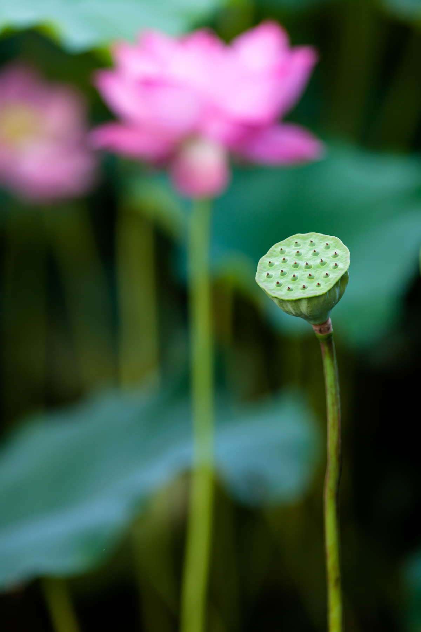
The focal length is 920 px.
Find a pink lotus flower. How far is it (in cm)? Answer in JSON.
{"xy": [207, 103], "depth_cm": 87.9}
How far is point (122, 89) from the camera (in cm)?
86.2
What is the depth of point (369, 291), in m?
1.028
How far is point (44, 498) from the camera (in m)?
1.165
